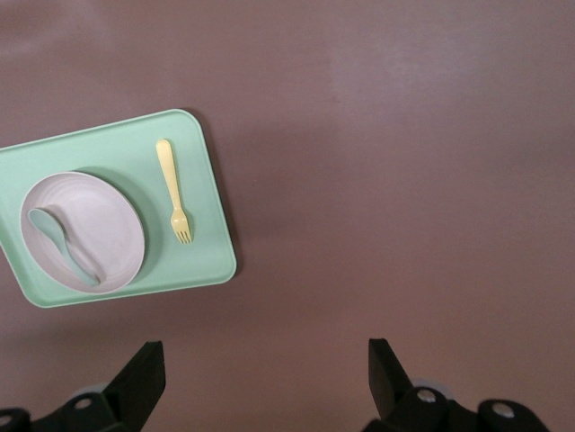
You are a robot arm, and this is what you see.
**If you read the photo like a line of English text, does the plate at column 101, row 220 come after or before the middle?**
Before.

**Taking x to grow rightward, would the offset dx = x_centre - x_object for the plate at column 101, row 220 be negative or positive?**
Positive.

